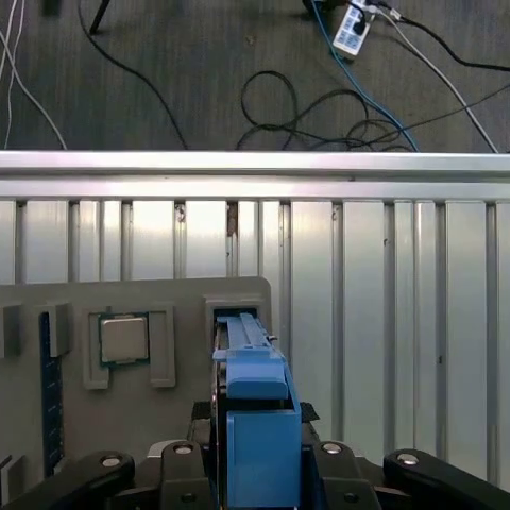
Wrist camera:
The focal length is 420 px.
If the disk at (258, 424) were pushed straight away from the small square chip at (124, 338), which way would it move from the camera's view, left or right? Answer: right
With x set to the small square chip at (124, 338)'s center column, would img[:, x:] contain the disk at (258, 424)'s center? Answer: yes
